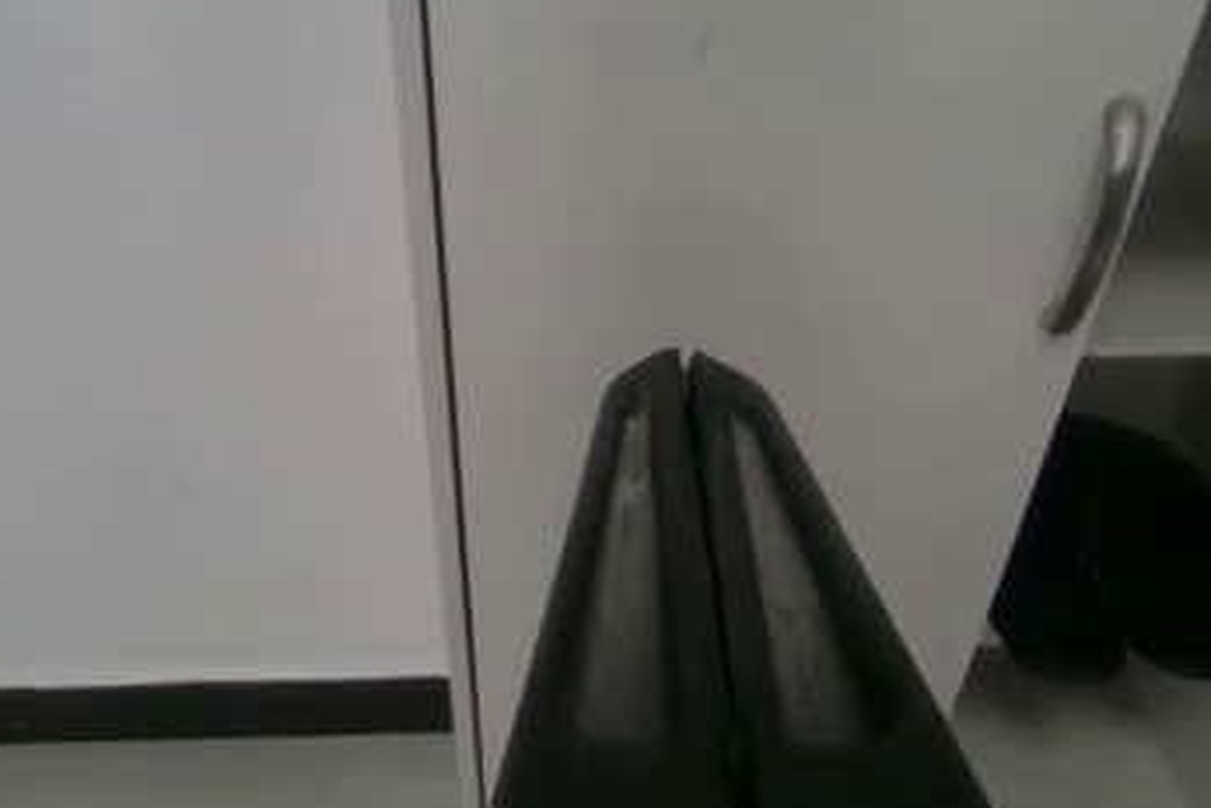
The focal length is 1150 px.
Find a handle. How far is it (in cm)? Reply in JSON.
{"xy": [1128, 113], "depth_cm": 37.0}
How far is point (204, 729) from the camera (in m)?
0.986
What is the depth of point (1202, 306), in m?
0.544
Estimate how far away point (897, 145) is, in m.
0.373
